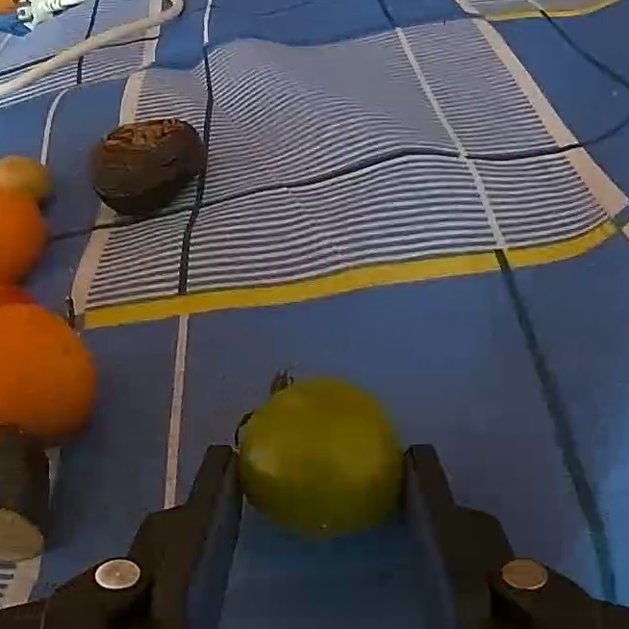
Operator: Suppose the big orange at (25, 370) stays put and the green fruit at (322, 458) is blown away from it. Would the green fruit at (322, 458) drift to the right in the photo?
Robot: yes
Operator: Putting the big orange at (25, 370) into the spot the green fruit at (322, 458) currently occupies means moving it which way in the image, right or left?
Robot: right
